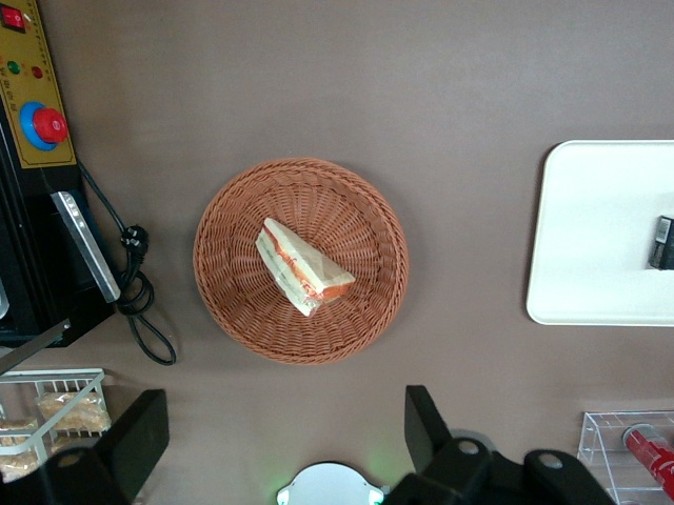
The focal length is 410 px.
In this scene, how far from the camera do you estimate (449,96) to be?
1.748 ft

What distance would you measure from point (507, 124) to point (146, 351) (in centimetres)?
63.7

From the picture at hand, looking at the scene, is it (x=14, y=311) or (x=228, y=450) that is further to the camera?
(x=228, y=450)

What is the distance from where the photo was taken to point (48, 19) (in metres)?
0.530

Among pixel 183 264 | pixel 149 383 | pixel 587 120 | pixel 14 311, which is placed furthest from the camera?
pixel 149 383

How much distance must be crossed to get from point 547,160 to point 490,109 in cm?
10.3

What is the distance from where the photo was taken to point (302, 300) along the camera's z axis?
492 mm

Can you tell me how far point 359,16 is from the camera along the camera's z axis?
51.2cm

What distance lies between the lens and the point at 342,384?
66.4cm

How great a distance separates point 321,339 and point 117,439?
1.653ft

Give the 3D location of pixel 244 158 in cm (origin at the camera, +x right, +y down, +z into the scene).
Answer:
(-13.2, -13.9, 56.9)

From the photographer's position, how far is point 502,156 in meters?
0.551

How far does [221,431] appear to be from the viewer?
0.702 m

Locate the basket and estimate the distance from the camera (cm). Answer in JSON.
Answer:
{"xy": [226, 273], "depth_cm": 59.6}

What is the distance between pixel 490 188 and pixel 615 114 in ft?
0.592

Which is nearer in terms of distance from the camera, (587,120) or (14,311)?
(14,311)

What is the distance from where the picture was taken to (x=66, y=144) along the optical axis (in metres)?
0.548

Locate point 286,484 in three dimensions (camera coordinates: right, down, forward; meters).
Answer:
(-0.094, 0.405, 0.726)
